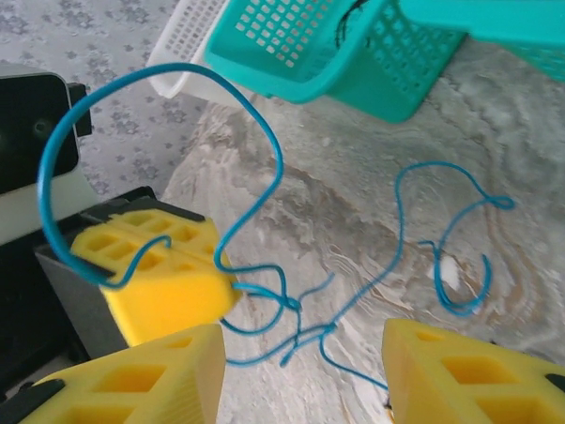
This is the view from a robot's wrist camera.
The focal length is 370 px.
> in terms of distance from the camera, is the marbled table cloth at (521, 128) farther or closer than the teal basket at (292, 38)? Answer in JSON.
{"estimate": "closer"}
> For reaching the marbled table cloth at (521, 128), does the teal basket at (292, 38) go up or down in the picture? Answer in JSON.
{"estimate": "down"}
> Which lateral direction in the image, right or left, should the marbled table cloth at (521, 128) be shifted to align with the gripper? Answer in JSON.
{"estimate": "left"}
> Which horizontal direction in the frame leads the marbled table cloth at (521, 128) to the teal basket at (292, 38)? Answer in JSON.
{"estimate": "left"}
